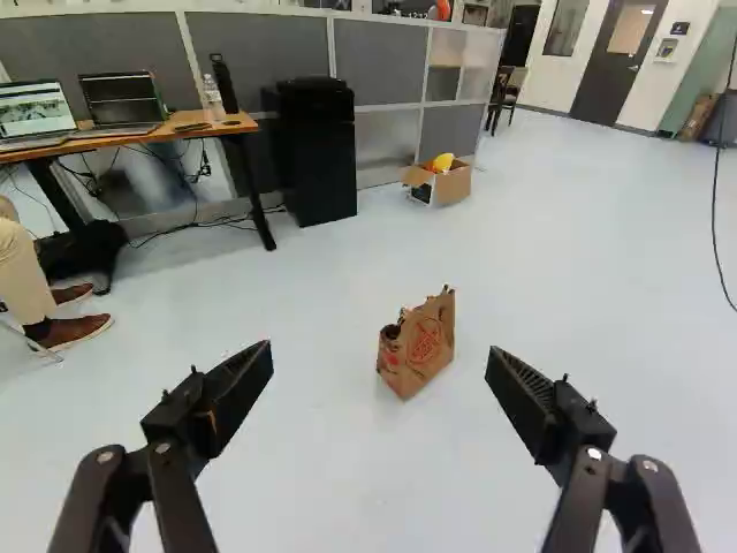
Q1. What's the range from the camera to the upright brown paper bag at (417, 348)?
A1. approx. 0.98 meters

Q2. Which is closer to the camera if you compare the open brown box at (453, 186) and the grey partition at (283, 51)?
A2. the grey partition

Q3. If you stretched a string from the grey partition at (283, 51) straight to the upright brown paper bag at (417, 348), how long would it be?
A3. approx. 1.90 meters

